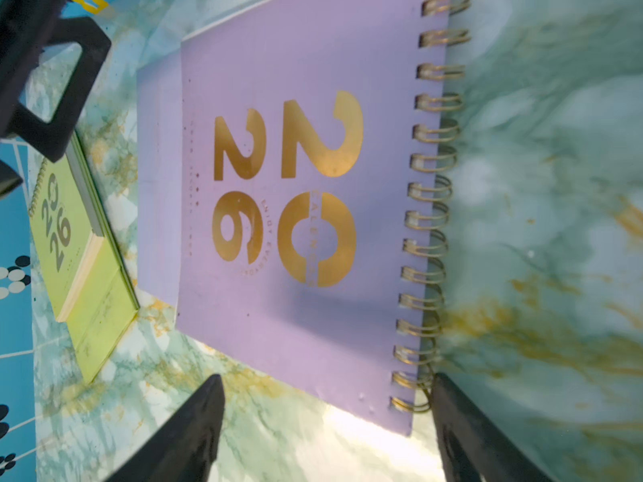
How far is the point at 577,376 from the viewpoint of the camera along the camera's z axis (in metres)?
0.078

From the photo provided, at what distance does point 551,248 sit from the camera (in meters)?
0.079

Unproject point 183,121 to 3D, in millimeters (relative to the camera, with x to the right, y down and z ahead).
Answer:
(-84, -68, 161)

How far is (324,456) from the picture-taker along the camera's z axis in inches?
4.94

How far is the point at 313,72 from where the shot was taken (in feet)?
0.357

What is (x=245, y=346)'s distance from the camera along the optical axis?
144 millimetres

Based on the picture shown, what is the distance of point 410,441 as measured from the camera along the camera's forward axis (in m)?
0.104

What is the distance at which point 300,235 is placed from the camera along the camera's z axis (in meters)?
0.120

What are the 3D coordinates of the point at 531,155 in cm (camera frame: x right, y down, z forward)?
(6.3, -2.4, 8.1)

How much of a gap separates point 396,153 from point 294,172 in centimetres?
4.4

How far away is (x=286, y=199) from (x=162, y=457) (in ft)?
0.293

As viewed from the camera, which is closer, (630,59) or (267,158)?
(630,59)

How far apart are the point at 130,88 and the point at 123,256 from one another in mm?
125

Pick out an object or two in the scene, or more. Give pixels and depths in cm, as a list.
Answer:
- yellow-green calendar (73, 242): 25.8 cm

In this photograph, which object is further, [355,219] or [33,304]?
[33,304]

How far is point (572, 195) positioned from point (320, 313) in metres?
0.093

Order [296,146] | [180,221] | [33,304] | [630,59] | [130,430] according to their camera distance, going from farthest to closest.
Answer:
[33,304]
[130,430]
[180,221]
[296,146]
[630,59]

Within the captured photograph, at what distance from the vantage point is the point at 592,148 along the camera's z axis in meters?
0.074
